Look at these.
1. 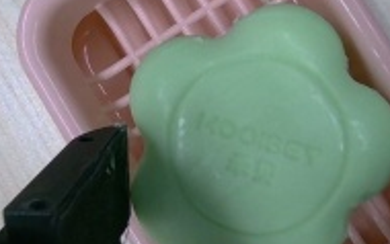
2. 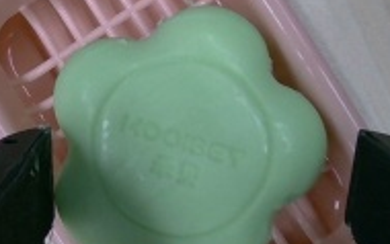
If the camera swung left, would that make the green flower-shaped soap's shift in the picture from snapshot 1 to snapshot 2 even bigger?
no
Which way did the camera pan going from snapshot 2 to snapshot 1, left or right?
left
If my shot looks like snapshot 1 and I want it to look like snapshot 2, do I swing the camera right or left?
right
